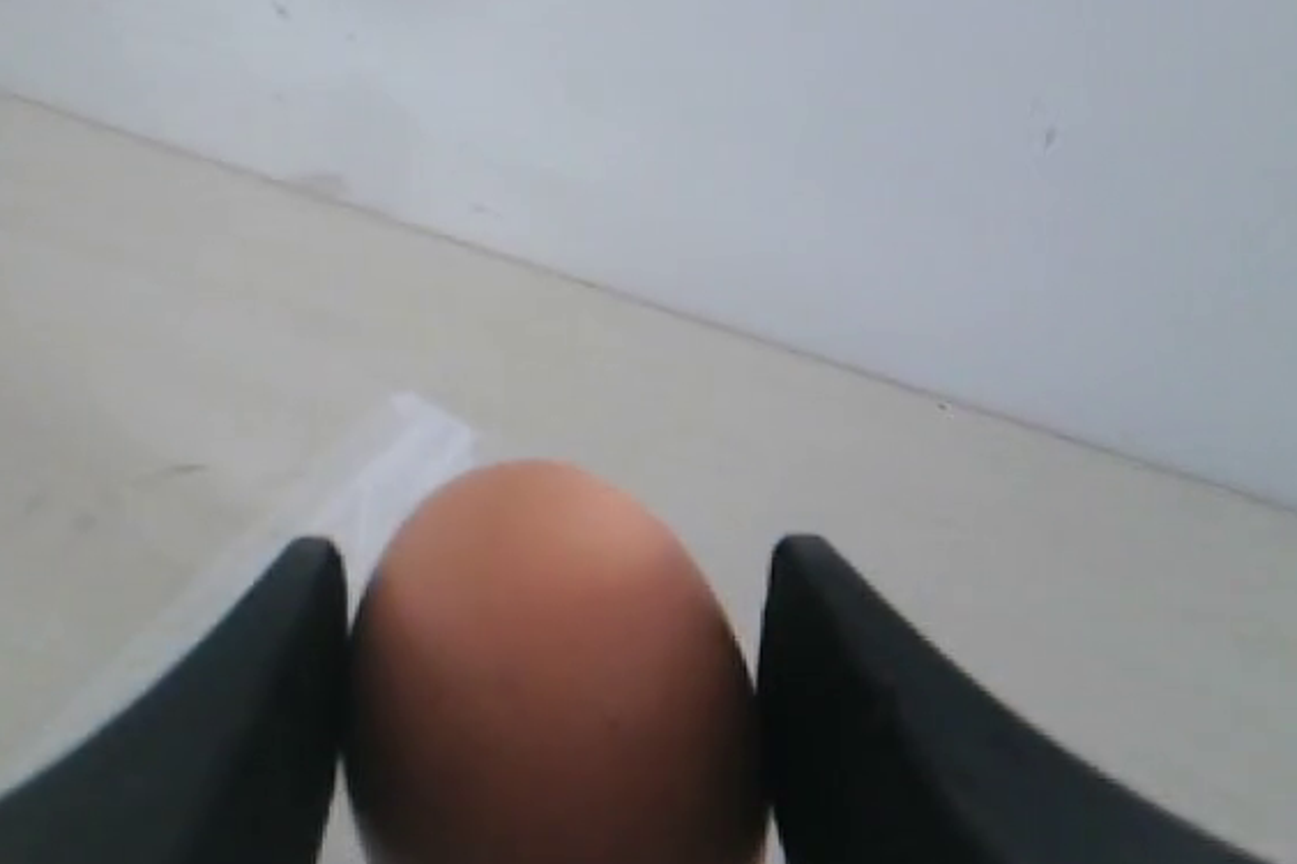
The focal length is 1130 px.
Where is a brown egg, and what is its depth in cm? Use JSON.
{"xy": [549, 713], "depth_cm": 9.5}
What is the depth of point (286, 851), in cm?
9.7
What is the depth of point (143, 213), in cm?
37.8
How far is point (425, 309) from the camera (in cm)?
36.8
